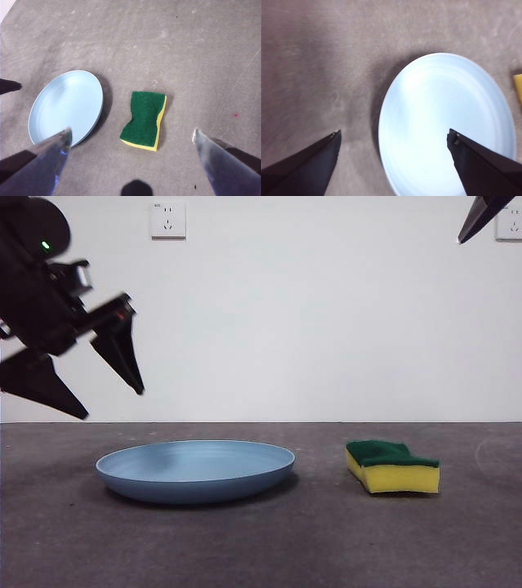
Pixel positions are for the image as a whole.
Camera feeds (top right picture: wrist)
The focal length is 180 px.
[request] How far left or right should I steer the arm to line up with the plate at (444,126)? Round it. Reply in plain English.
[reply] Looks like 7 cm to the right.
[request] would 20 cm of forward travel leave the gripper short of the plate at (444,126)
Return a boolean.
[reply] false
